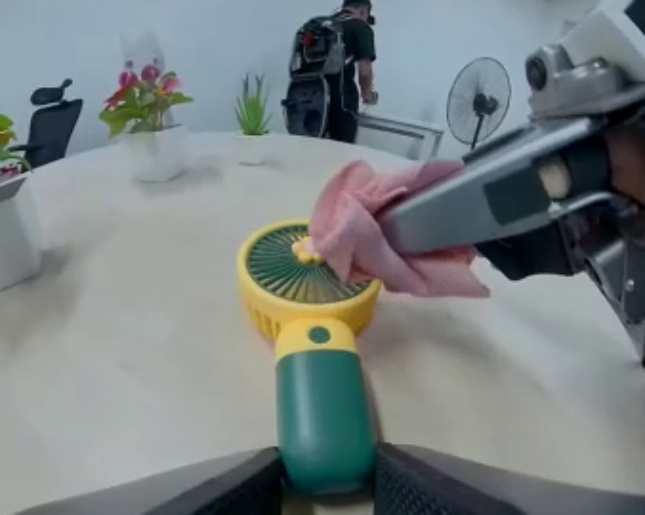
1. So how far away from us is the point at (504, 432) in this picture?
Around 11.8 centimetres.
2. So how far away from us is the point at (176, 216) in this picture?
Around 28.4 centimetres.
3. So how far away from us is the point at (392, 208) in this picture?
Around 14.2 centimetres.
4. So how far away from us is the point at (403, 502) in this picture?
Around 7.3 centimetres.
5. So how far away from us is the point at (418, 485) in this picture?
Around 6.8 centimetres.
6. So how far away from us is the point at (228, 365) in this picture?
Around 14.1 centimetres.
